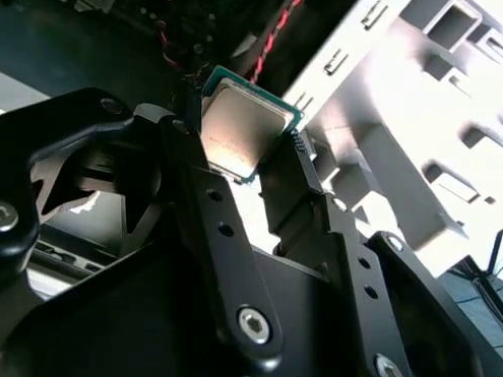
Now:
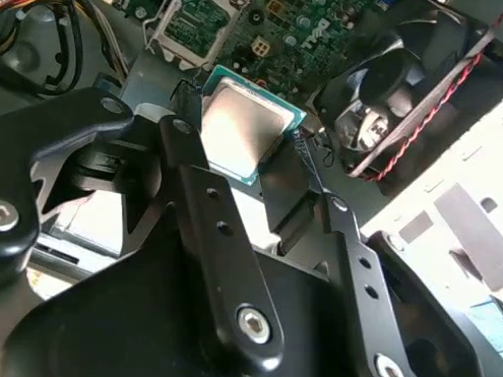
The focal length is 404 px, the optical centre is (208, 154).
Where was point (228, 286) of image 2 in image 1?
on the gripper
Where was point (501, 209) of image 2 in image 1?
[447, 176]
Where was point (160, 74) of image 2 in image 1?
[47, 12]
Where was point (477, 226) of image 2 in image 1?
[405, 184]
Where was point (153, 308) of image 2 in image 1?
on the gripper
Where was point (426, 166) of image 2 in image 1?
[290, 83]
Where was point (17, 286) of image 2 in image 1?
on the gripper
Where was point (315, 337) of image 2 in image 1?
on the gripper
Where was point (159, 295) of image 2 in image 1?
on the gripper
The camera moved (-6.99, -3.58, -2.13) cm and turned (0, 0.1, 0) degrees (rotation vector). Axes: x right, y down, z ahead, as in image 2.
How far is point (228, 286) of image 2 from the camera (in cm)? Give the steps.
In image 1: it moves with the camera, so can't triangulate
Estimated depth ≈ 6.7 cm
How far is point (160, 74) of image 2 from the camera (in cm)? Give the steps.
In image 1: (47, 12)
Lens distortion: small
Corrected for the turn = (47, 12) rotated by (0, -0.1, 0) degrees = (46, 12)
Shift in x = 46 - 160 = -114 px
Pixels from centre = 46 - 208 = -162 px
Depth = (focal length × move right - pixels from centre × move ahead) / shift = (404 × (-6.99) - (-162) × (-2.13)) / (-114) = (-2823.96 - 345.06) / (-114) = -3169.02 / (-114) = 27.8 cm
